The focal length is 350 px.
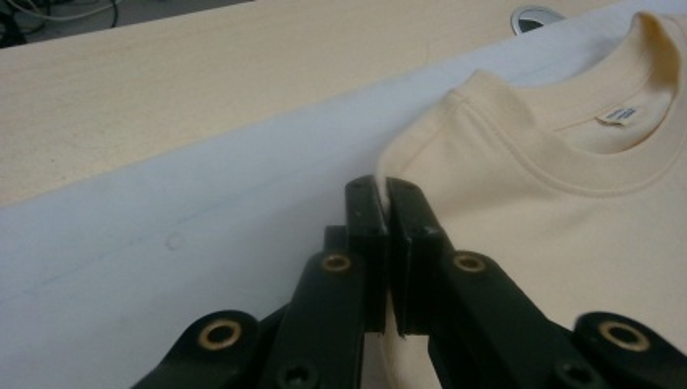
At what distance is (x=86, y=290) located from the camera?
102 mm

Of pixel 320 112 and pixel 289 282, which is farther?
pixel 320 112

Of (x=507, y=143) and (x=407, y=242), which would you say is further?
(x=507, y=143)

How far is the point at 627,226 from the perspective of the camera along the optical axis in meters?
0.148

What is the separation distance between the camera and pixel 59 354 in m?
0.094

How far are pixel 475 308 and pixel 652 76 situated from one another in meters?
0.198

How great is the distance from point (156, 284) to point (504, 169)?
125mm

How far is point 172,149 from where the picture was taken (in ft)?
0.422

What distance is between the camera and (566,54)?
0.654ft

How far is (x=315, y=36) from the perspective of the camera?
0.184m

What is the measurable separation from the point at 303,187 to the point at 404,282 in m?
0.063

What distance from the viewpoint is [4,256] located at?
102 mm

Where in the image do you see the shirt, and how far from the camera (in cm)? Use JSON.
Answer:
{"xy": [553, 185], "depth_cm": 13.7}

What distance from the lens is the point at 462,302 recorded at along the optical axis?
6.3cm

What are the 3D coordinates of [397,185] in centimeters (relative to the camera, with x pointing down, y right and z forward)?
(-0.3, 1.5, 9.9)

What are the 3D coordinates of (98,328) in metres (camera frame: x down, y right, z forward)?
(0.037, -0.070, 0.098)

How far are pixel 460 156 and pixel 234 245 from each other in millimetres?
86

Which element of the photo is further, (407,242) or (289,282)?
(289,282)
